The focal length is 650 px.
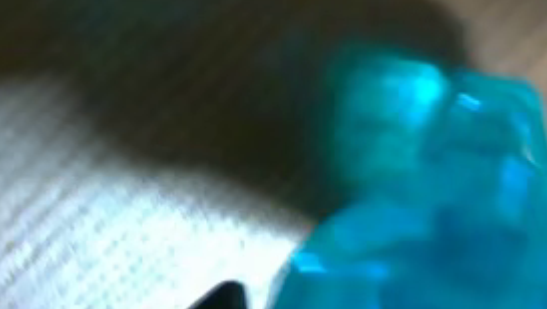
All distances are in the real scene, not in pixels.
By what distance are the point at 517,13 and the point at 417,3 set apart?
0.124ft

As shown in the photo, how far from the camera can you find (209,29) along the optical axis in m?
0.15

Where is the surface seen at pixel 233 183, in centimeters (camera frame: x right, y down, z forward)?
(-0.9, 0.7, 16.5)

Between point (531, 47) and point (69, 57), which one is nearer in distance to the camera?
point (69, 57)

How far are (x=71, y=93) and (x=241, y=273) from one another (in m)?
0.06

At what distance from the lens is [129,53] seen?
14.6 cm

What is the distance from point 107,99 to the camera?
5.82 inches

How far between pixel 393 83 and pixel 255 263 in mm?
59

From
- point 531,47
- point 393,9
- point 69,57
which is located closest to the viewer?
point 69,57

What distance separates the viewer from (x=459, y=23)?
178 mm

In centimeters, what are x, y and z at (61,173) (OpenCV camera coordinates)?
(-4.3, 0.3, 14.9)

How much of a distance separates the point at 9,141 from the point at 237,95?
0.05 metres

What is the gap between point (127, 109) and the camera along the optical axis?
0.492 ft

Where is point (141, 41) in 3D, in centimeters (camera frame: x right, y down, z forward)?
(-2.8, -2.5, 14.6)

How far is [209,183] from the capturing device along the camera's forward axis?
0.535 feet

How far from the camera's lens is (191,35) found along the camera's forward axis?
15.0 cm

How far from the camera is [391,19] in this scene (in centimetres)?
16.8

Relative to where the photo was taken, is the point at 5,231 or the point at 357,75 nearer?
the point at 5,231

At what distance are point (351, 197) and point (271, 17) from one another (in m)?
0.06

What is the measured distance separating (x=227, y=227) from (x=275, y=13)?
0.177 ft

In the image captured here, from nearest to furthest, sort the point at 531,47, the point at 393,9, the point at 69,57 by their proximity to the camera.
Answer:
the point at 69,57
the point at 393,9
the point at 531,47

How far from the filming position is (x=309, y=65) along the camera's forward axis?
6.43 inches
